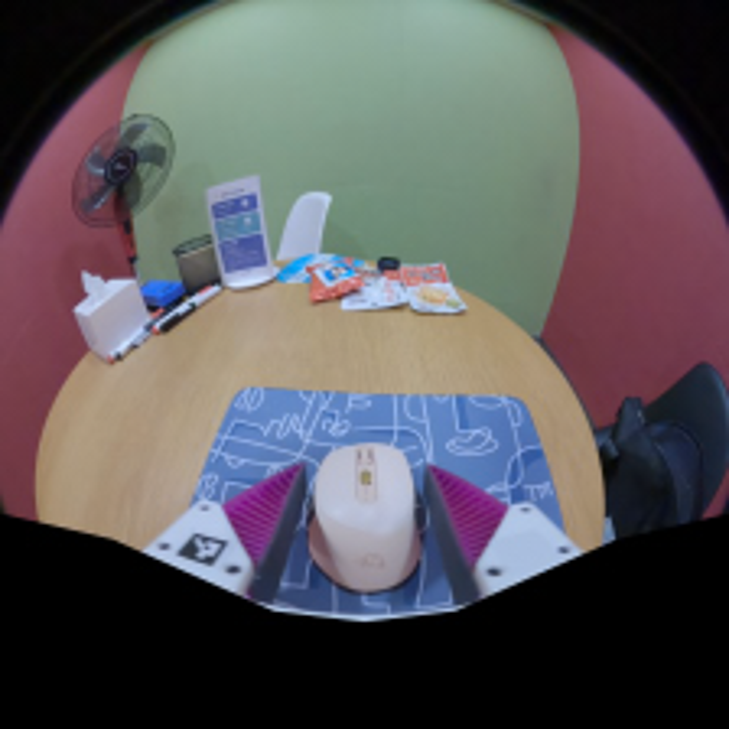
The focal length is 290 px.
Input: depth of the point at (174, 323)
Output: 15.2 in
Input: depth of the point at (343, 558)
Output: 5.4 in
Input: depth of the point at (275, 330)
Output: 14.5 in
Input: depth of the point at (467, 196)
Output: 41.2 in
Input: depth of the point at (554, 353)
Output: 56.1 in
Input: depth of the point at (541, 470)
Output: 8.0 in
